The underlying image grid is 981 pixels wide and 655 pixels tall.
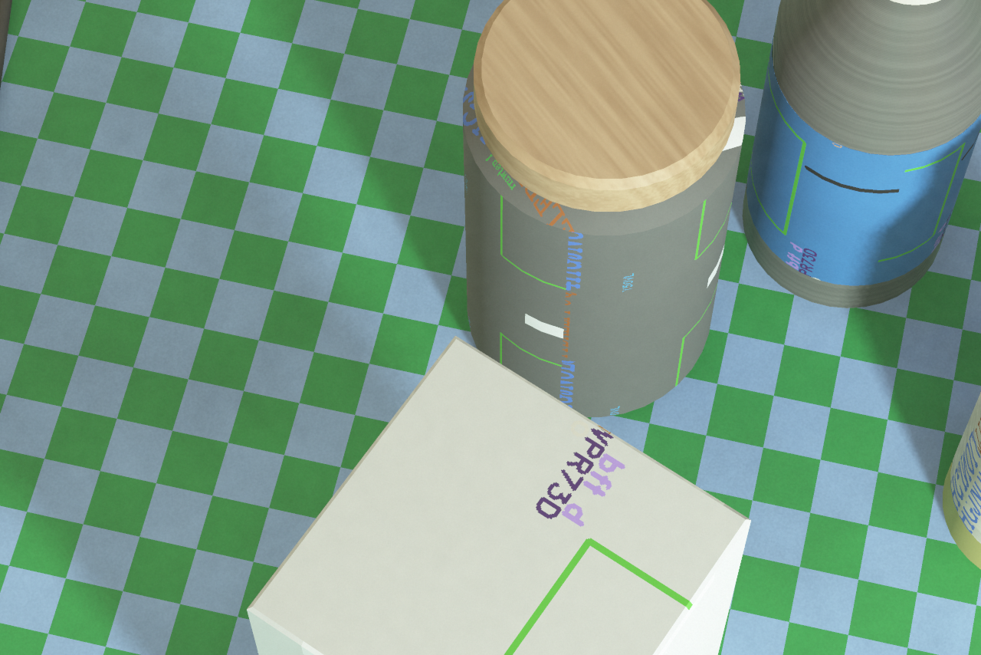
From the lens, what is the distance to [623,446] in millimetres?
498

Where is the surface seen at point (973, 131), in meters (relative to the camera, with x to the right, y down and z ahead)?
(0.127, -0.052, 0.685)

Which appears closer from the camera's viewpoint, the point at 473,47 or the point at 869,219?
the point at 869,219

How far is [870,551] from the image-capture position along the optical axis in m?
0.725

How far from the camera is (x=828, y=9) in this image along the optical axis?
0.653 m

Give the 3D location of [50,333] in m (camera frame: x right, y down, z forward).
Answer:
(-0.128, 0.002, 0.754)

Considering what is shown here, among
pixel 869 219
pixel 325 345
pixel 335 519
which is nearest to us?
pixel 335 519

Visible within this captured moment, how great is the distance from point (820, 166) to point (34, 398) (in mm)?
234

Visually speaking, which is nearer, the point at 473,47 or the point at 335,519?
the point at 335,519

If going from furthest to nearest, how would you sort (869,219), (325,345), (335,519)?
1. (325,345)
2. (869,219)
3. (335,519)

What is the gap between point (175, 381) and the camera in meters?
0.747

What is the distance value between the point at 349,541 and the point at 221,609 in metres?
0.235

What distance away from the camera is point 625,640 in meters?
0.482

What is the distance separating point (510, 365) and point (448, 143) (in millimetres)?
89

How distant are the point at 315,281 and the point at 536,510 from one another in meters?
0.278

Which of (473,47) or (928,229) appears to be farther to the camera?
(473,47)

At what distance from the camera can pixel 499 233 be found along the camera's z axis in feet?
2.159

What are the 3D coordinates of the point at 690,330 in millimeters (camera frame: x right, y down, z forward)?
(55, 1, 710)

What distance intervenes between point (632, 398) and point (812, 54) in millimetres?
120

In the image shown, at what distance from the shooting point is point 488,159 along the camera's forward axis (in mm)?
640

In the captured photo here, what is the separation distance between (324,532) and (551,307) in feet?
0.643

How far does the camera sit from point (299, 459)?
0.737m

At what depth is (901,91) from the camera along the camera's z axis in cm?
65.4
